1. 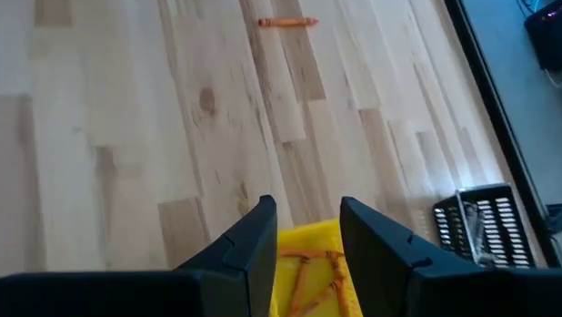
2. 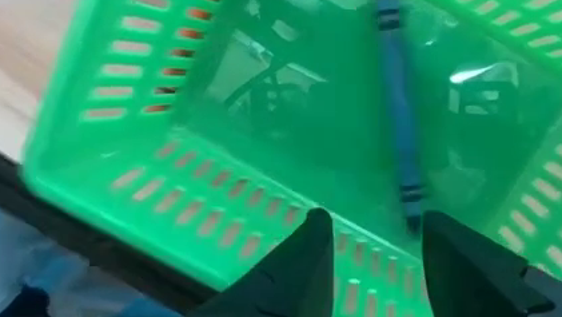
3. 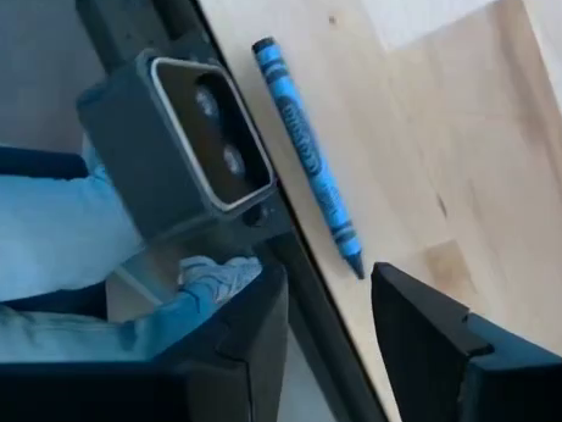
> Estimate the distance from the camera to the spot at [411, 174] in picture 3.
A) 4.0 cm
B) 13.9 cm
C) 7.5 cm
B)
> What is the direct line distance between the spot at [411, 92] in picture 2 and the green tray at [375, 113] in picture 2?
1.5 cm.
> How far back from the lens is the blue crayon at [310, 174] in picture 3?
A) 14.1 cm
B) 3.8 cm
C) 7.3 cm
A)
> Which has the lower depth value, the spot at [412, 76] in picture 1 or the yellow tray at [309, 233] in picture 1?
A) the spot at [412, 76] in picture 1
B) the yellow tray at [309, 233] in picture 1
B)
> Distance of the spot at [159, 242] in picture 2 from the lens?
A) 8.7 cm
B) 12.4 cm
B)
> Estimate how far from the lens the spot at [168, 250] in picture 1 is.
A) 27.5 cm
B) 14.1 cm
A)
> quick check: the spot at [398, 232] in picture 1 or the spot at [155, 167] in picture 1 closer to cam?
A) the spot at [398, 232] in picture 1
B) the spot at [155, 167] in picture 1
A)
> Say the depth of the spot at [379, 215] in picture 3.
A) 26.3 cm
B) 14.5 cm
B)
